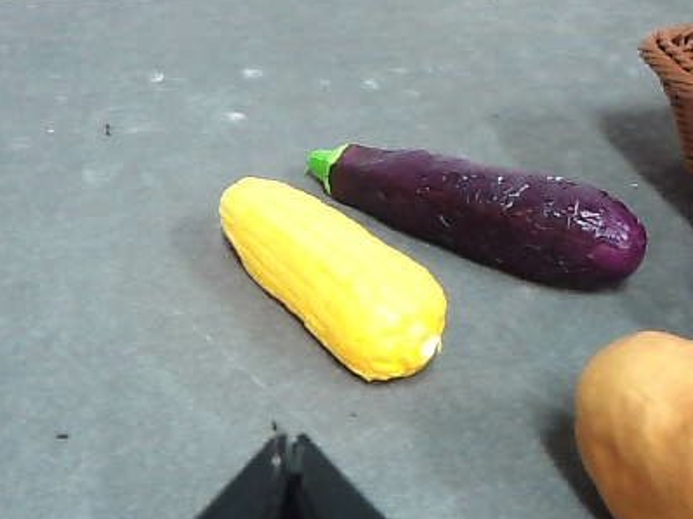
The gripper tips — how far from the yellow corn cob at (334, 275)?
Measured from the fingertips, the yellow corn cob at (334, 275) is 0.158 m away.
